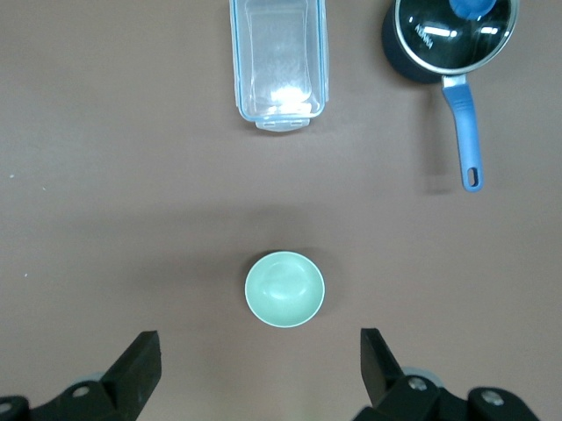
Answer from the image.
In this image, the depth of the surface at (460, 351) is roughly 0.63 m.
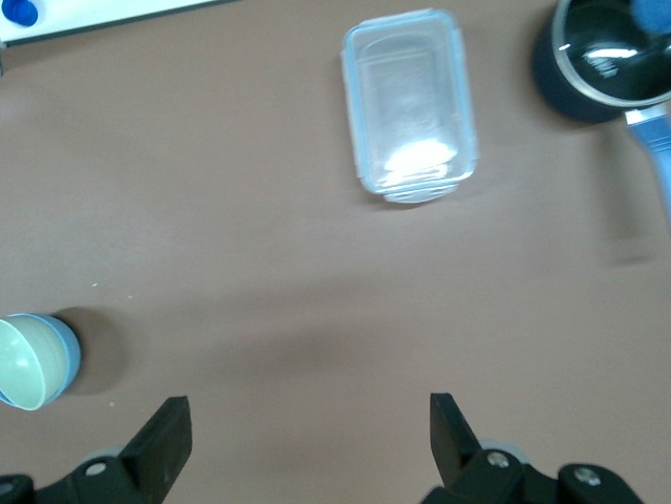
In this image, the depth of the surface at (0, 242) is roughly 0.61 m.
